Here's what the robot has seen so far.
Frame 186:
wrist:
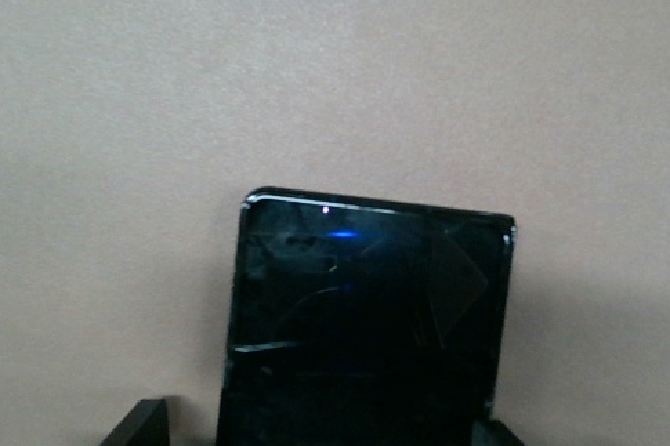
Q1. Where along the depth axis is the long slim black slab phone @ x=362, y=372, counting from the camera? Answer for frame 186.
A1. 13.6 cm.

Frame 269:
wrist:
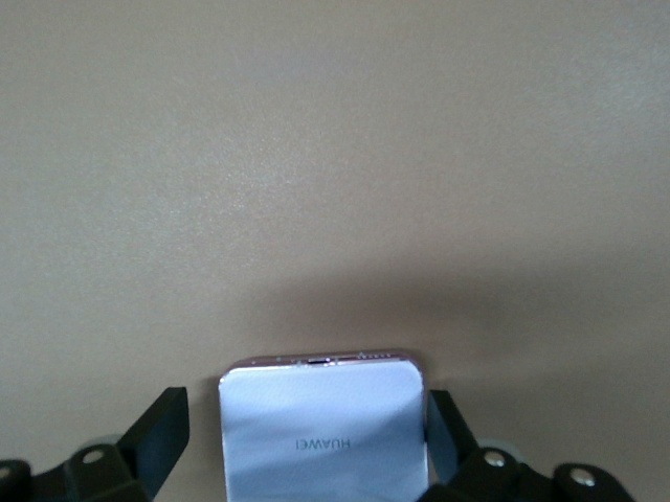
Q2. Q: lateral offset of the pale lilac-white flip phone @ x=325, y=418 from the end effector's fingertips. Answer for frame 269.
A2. Right: 0.7 cm.

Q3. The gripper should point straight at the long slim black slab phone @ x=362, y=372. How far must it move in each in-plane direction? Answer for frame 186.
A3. Right: 1.0 cm, up: 2.5 cm.

